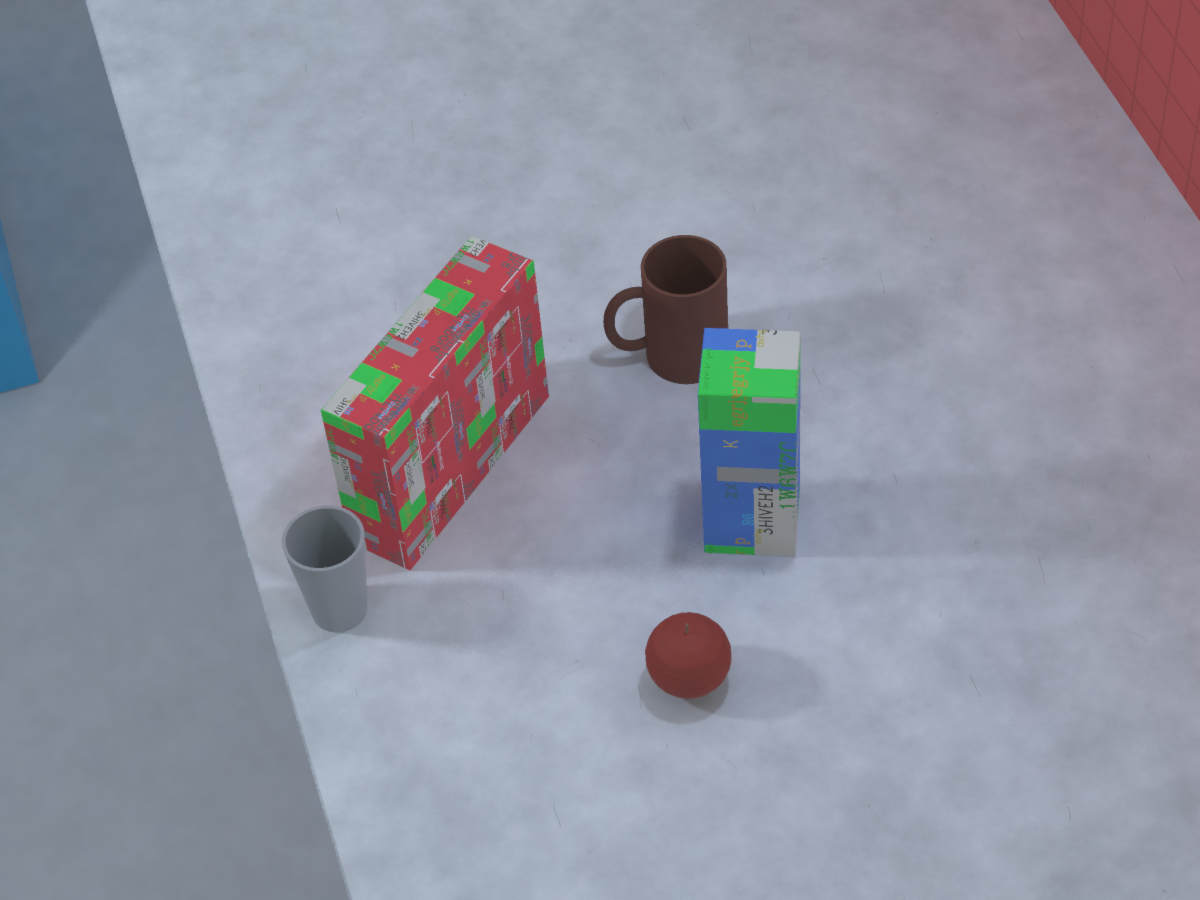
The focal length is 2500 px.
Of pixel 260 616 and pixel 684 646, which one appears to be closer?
pixel 684 646

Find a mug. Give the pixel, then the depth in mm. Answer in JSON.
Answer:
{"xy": [676, 305], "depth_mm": 2108}

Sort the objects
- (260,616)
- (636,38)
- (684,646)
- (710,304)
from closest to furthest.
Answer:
1. (684,646)
2. (710,304)
3. (636,38)
4. (260,616)

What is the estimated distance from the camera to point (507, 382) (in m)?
2.097

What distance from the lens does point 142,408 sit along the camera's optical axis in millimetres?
3195

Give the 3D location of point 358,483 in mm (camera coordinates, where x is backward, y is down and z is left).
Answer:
(-2013, 27, 194)

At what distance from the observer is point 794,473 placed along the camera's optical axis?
6.473 ft

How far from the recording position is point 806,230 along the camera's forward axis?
2.295 m

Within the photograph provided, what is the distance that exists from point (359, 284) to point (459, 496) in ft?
0.931

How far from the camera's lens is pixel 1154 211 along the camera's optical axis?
2.285 metres

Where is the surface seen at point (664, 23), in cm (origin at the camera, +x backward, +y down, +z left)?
(-248.9, -42.4, -6.4)

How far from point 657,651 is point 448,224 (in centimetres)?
56.3

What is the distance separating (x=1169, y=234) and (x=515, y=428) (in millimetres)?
625

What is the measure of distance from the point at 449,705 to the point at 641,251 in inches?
20.31

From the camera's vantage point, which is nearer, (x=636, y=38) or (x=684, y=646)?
(x=684, y=646)

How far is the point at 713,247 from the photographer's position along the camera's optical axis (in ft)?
7.005

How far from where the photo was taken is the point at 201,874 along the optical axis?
9.031ft

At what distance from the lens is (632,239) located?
2300mm
